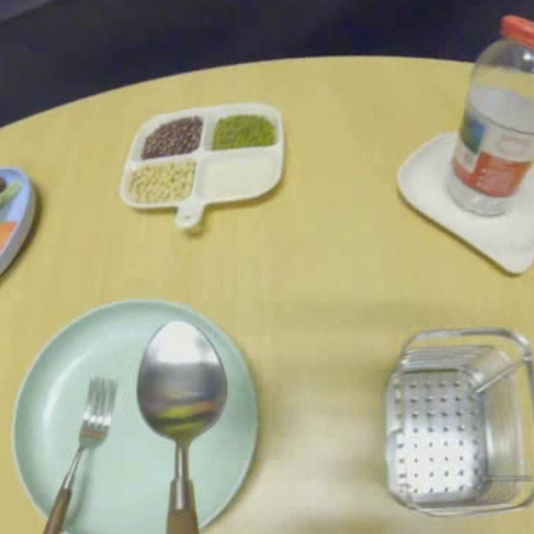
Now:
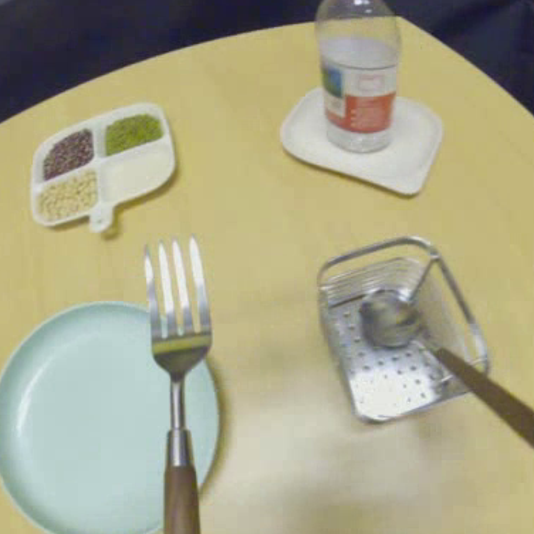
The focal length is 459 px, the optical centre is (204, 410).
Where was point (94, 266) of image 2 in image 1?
[169, 261]
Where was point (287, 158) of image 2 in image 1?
[398, 200]
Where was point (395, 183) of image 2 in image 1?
[502, 257]
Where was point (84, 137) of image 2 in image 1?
[194, 124]
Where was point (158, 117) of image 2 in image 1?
[275, 122]
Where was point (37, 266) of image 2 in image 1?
[113, 246]
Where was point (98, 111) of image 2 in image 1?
[215, 101]
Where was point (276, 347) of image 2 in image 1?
[332, 391]
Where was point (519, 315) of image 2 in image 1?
out of view
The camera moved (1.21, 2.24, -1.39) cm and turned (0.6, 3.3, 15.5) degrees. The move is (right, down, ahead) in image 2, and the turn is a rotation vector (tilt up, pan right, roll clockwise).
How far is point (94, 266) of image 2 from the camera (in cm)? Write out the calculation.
In image 1: (169, 261)
Lens distortion: too large to triangulate
Estimated depth ≈ 39.5 cm
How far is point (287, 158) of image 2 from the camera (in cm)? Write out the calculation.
In image 1: (398, 200)
Lens distortion: too large to triangulate
Estimated depth ≈ 35.5 cm
